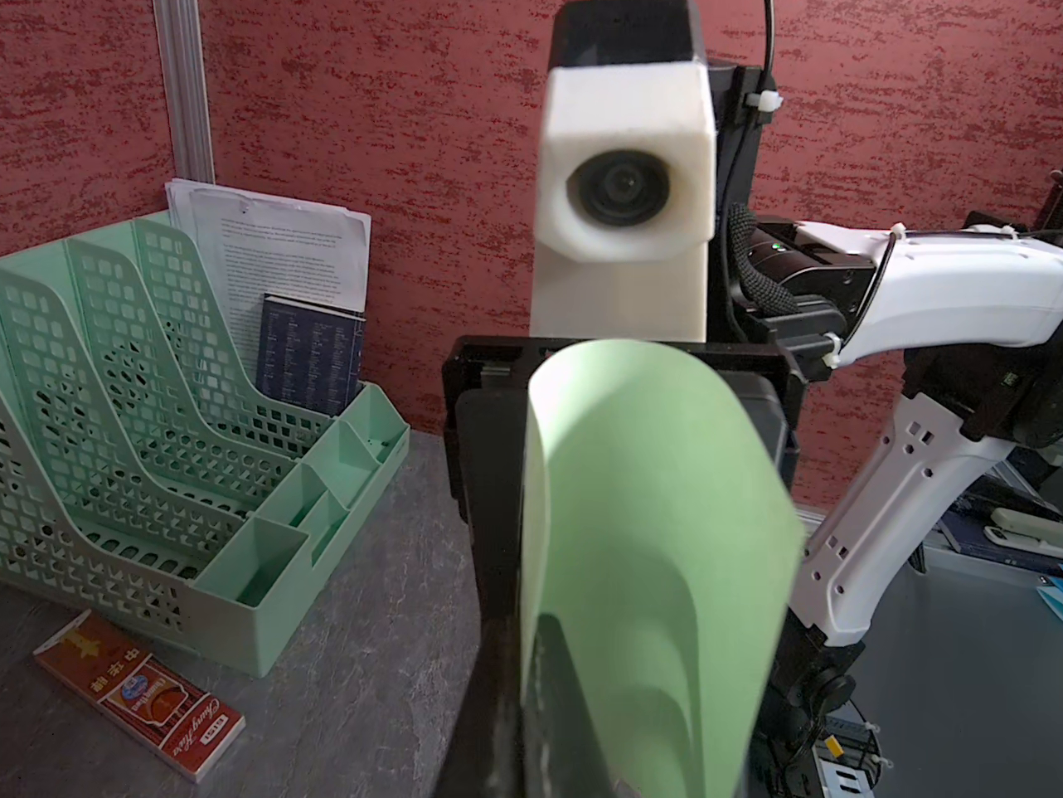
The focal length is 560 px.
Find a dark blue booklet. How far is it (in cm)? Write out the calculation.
Location: (309, 344)
Edges: (259, 345), (359, 366)
Size in the image = sqrt((359 - 259)**2 + (366 - 345)**2) = 102 px
Real size ~ 13.0 cm
Distance = focal length * real size / size in the image = 560 * 13.0 / 102 = 71.4 cm
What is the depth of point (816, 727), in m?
0.482
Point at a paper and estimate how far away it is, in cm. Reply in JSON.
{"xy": [288, 247], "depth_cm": 70.0}
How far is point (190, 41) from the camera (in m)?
0.669
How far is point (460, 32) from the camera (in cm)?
63.2
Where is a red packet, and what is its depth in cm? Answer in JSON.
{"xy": [99, 662], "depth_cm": 48.3}
